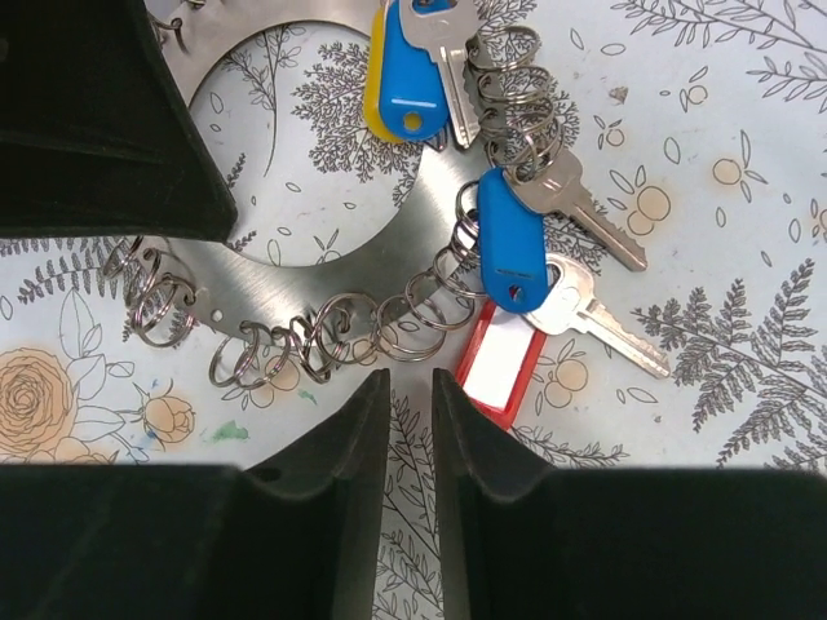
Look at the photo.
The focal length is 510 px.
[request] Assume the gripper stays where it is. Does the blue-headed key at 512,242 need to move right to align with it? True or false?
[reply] False
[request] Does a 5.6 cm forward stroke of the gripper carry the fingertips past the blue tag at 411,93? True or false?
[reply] False
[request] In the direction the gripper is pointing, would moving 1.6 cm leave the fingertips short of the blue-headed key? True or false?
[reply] True
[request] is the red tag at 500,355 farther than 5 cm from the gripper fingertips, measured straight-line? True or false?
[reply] False
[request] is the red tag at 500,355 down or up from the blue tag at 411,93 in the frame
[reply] Down
